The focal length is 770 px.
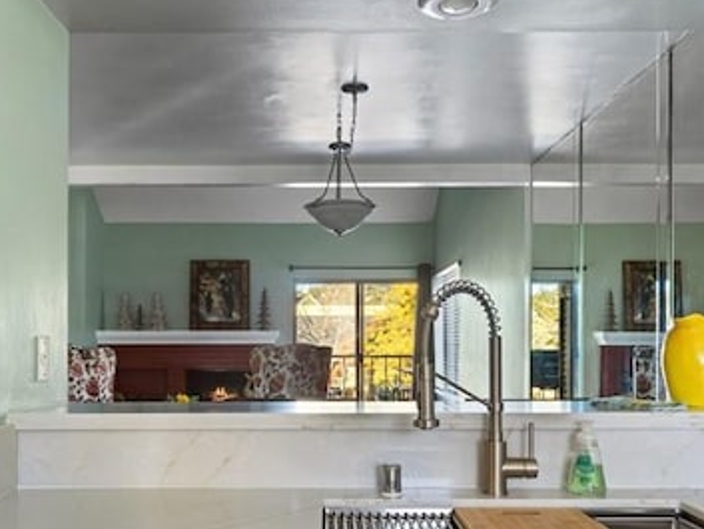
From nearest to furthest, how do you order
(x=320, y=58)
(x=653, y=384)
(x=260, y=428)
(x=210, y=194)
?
(x=260, y=428)
(x=653, y=384)
(x=320, y=58)
(x=210, y=194)

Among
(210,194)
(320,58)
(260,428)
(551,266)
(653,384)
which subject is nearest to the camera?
(260,428)

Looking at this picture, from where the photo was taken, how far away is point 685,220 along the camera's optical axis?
8.29 feet

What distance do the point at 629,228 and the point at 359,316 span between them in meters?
5.24

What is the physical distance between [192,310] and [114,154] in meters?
3.05

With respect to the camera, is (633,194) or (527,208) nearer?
(633,194)

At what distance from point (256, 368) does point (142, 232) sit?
11.0 ft

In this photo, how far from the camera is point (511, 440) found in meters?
1.61

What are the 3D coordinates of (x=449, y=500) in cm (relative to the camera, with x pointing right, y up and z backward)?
(19, -47, -150)

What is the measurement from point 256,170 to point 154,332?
9.57ft

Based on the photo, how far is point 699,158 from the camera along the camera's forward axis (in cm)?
240

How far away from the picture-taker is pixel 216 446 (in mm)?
1577

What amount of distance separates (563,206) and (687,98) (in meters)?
1.84

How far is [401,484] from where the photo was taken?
5.12 ft

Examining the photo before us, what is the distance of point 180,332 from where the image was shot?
7.71m

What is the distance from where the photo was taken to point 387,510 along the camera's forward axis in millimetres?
1483

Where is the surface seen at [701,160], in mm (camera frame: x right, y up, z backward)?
(1054, 309, -2384)

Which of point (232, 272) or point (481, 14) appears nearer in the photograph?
point (481, 14)

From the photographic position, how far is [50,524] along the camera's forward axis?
50.3 inches

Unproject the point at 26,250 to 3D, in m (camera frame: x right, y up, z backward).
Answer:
(-0.71, 0.03, -1.66)

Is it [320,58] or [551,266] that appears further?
[551,266]

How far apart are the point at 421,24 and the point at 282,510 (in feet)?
3.80

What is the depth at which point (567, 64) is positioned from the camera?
3.25 metres
